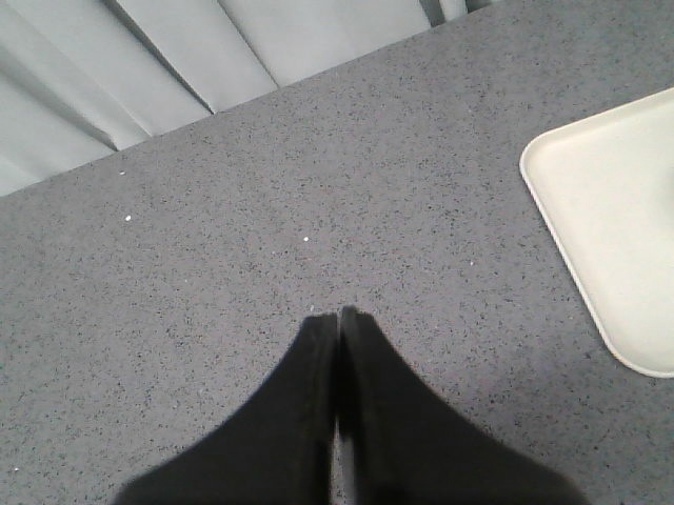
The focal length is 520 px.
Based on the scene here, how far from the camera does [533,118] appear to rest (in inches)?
18.88

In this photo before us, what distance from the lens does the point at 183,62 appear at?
563 millimetres

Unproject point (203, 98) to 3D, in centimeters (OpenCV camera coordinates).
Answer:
(-15.9, -15.5, 61.4)

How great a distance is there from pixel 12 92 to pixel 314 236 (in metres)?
0.377

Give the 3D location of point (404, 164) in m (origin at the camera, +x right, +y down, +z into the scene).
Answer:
(0.065, -0.063, 0.503)

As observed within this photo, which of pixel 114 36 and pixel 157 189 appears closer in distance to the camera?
pixel 114 36

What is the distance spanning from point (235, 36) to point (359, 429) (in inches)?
21.38

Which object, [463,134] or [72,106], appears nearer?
[463,134]

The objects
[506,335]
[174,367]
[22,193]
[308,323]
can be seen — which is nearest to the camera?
[308,323]

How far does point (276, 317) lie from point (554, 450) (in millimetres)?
240

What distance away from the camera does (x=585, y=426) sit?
0.340m

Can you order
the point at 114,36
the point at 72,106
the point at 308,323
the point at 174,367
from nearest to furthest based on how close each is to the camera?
1. the point at 308,323
2. the point at 174,367
3. the point at 114,36
4. the point at 72,106

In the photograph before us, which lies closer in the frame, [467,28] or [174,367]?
[174,367]

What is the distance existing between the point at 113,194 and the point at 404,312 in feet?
1.305

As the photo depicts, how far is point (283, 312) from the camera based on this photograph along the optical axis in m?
0.461

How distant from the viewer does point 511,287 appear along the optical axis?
40.5 centimetres

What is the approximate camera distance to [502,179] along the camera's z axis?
457 millimetres

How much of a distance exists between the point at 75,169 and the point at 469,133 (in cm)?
49.9

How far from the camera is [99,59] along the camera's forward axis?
54.2cm

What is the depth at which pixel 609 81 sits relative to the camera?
0.472 meters

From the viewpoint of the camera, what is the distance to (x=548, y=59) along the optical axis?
20.07 inches

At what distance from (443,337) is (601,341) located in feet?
0.358

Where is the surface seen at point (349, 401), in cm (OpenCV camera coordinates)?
(0.2, 3.2, 9.7)
